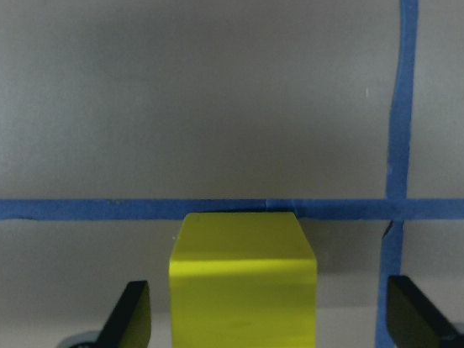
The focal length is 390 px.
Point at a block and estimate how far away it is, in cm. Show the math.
Location: (243, 268)
Opposite edges: (169, 280), (316, 280)
Size in the image = 316 - 169 = 147 px
True size ~ 4.9 cm
Depth = focal length * true size / size in the image = 390 * 4.9 / 147 = 13.0 cm
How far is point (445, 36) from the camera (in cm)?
17.0
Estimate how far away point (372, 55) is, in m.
0.17
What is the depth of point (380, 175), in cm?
17.8
